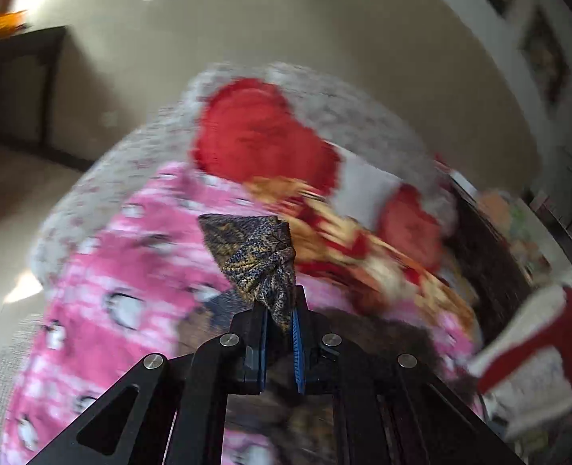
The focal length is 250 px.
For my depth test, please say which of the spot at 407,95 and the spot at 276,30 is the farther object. The spot at 407,95
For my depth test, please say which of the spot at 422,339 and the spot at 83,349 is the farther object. The spot at 422,339
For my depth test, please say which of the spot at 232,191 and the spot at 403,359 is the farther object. The spot at 232,191
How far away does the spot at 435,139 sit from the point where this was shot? About 1.156 metres
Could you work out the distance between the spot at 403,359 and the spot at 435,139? About 1.482 metres
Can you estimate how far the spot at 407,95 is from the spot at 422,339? About 1.118 metres
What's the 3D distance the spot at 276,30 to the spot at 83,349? About 1.143 metres
